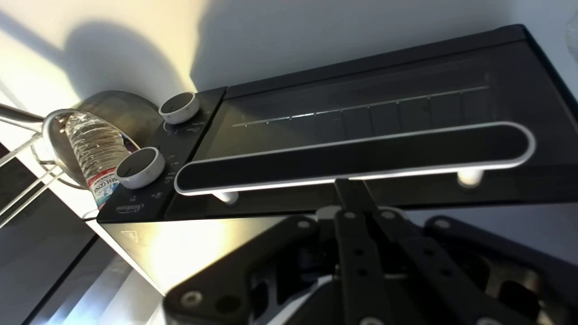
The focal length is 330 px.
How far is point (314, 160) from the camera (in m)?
0.192
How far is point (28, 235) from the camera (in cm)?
135.3
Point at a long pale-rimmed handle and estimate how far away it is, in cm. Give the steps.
Position in the image: (357, 156)
Endpoints: (175, 189), (535, 148)
Size in the image = √((535 − 175)² + (189 − 148)²) = 362 px
Actual size ≈ 20.3 cm
Depth = focal length × actual size / size in the image = 330 × 20.3 / 362 = 18.5 cm
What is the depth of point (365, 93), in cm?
30.0
